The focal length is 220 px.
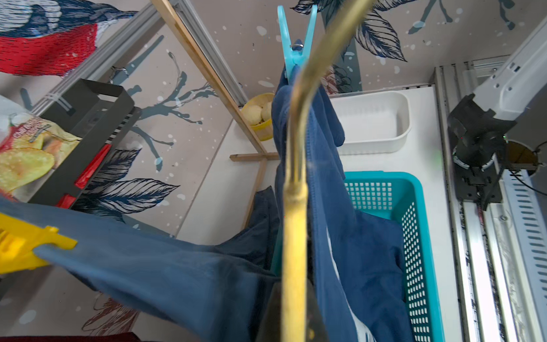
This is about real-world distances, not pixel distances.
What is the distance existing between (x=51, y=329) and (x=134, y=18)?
72.2 cm

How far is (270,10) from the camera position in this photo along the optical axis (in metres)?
0.659

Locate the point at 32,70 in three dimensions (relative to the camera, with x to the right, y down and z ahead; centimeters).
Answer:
(-48.9, -19.2, 47.9)

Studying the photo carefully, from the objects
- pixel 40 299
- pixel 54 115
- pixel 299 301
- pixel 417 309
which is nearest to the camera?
pixel 299 301

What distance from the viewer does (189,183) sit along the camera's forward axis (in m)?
0.807

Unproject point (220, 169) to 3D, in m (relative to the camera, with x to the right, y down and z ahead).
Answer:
(-0.183, -0.007, 0.798)

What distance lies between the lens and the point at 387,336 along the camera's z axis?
1.125ft

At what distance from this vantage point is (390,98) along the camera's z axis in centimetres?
59.1

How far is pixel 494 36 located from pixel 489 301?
1.981 feet

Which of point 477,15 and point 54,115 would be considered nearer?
point 54,115

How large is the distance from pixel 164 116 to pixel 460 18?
2.867ft

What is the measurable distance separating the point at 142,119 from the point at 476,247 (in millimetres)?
857

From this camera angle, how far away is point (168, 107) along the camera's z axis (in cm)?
74.8

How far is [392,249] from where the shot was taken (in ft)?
1.362

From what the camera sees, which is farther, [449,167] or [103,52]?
[103,52]

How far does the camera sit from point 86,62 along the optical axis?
1.684 feet

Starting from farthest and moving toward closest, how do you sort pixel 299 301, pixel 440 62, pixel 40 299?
1. pixel 440 62
2. pixel 40 299
3. pixel 299 301

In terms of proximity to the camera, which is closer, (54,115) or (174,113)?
(54,115)

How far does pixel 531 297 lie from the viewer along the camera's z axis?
1.084 feet

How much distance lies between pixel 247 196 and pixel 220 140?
0.340 meters

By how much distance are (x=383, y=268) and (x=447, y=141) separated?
0.336m

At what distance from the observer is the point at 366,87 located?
0.768 m

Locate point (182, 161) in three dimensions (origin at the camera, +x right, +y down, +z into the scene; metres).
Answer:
(-0.310, -0.032, 0.790)
